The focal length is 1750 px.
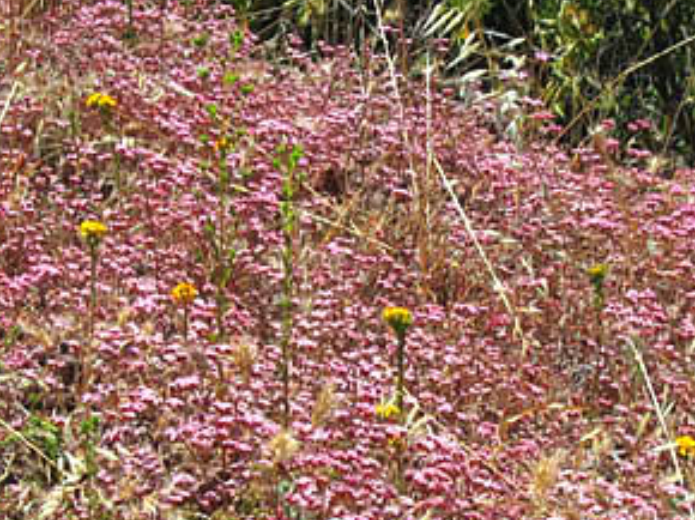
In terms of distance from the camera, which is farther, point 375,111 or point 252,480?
point 375,111

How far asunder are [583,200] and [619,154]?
0.64 m

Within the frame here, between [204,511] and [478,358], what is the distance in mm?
679

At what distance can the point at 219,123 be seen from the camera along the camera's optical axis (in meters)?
4.25

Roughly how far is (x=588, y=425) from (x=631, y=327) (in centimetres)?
26

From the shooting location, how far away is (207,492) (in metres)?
3.22

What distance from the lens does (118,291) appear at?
3.72 meters

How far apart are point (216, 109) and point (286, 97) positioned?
313 mm

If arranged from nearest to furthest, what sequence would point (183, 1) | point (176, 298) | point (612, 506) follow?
point (612, 506) → point (176, 298) → point (183, 1)

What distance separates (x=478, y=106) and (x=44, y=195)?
1.18 metres

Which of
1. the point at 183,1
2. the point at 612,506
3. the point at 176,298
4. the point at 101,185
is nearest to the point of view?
the point at 612,506

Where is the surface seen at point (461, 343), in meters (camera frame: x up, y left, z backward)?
(-0.17, -0.23, -3.60)

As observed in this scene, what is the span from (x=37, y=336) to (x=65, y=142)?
0.83 metres

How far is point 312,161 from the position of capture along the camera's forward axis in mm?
4229

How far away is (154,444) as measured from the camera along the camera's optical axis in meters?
3.37

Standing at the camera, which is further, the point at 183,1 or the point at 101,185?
the point at 183,1

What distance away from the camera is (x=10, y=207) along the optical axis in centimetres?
391

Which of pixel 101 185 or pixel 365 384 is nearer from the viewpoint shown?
pixel 365 384

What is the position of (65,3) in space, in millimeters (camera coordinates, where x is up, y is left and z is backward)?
(690, 756, -4834)

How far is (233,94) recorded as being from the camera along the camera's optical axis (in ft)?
14.8

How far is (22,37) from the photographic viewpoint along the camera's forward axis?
4471 mm

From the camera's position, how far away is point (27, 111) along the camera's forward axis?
4.29 metres

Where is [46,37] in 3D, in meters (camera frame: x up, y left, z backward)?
(0.57, 0.77, -4.61)
